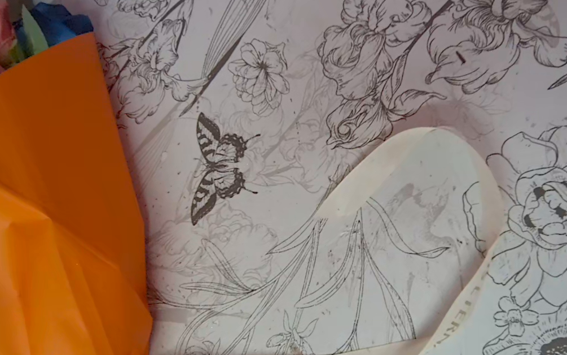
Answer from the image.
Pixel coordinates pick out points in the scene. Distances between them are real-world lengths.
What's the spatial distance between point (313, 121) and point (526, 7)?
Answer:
About 171mm
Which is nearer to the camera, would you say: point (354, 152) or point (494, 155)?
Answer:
Point (494, 155)
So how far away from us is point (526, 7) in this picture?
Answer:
About 244mm
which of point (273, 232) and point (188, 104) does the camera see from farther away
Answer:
Point (188, 104)
